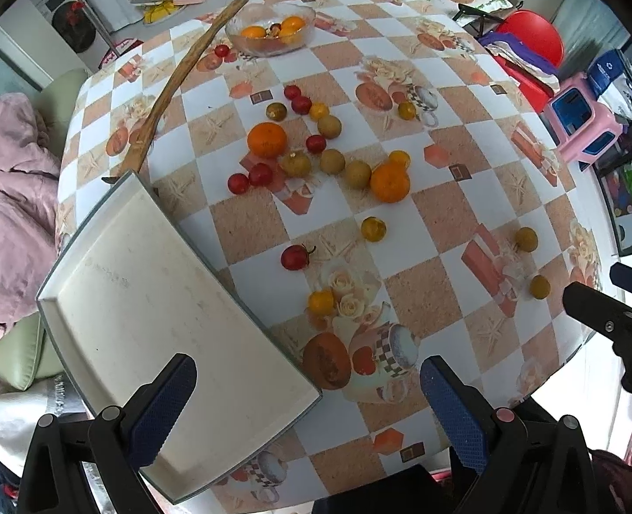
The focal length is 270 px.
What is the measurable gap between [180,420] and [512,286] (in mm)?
375

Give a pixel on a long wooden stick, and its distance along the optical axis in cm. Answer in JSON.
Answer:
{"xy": [173, 89], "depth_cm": 28.8}

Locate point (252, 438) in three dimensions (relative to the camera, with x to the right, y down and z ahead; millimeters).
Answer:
(-59, 169, 206)

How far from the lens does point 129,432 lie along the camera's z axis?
0.050 meters

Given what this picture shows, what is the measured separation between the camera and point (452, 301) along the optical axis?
0.770ft

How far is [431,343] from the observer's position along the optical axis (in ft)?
0.746

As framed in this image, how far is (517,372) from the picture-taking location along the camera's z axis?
8.54 inches

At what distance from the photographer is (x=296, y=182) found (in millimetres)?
259

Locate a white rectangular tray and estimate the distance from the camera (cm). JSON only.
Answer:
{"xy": [164, 312], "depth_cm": 22.7}

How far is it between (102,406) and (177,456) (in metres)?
0.100

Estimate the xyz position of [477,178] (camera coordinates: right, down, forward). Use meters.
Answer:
(0.184, -0.093, 0.260)

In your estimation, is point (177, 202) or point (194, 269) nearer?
point (194, 269)

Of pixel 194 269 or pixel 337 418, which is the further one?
pixel 194 269

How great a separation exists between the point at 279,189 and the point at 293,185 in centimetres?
1.5

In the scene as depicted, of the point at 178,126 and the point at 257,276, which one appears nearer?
the point at 257,276

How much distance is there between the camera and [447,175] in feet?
0.855

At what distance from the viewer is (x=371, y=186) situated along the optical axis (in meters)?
0.240

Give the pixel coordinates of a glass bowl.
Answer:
(270, 24)

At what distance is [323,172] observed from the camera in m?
0.261

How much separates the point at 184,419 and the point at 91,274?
7.71 inches
